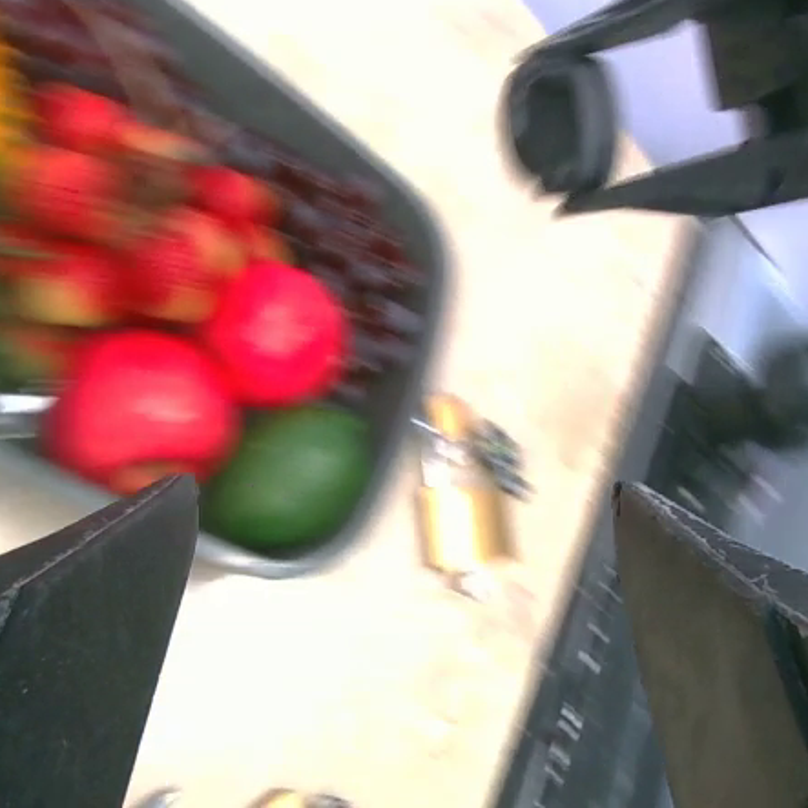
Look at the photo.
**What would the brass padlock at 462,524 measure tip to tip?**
The overall length of the brass padlock at 462,524 works out to 5in.

